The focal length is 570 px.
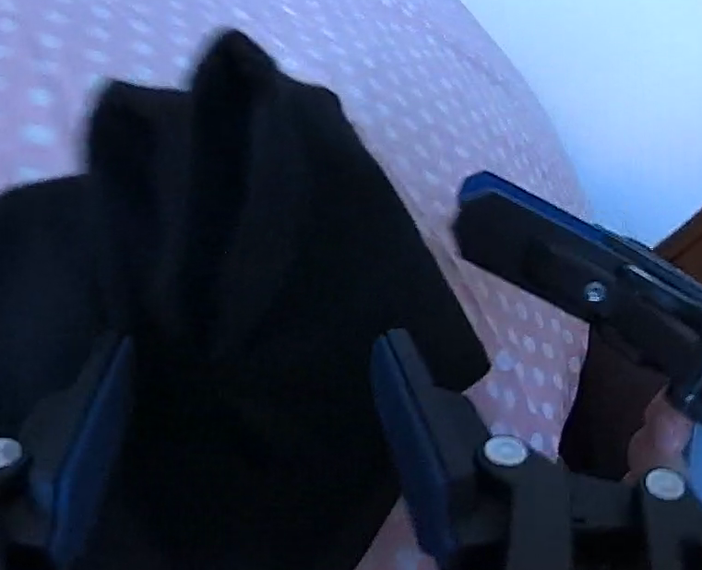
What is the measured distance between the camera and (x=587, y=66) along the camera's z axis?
117.7cm

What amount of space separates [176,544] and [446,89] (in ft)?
1.157

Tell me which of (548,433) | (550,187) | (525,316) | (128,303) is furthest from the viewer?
(550,187)

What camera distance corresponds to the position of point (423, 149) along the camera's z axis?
1.028 ft

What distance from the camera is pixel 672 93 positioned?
1.133 metres

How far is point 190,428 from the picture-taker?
0.137 m

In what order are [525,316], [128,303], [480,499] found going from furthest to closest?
[525,316] > [128,303] > [480,499]

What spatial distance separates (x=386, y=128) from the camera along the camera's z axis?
300 millimetres

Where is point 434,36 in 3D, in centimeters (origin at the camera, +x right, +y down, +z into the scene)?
(7.8, -21.0, 45.2)

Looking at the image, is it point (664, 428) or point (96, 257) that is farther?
point (664, 428)

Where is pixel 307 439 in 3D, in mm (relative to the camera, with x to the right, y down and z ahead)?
(-11, 44, 155)

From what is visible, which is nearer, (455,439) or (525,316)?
(455,439)

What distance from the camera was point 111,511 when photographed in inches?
4.49

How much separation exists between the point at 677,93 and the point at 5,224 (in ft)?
4.580

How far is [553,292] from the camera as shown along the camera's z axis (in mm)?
136

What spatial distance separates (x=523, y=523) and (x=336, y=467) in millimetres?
93

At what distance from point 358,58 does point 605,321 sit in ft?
0.828

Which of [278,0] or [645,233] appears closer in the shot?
[278,0]

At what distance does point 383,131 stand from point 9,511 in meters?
0.265

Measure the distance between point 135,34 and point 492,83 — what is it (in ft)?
1.172

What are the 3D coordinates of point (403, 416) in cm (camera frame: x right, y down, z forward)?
(1.0, 2.4, 10.1)

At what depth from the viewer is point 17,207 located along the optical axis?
0.128m

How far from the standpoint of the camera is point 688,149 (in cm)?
118.6
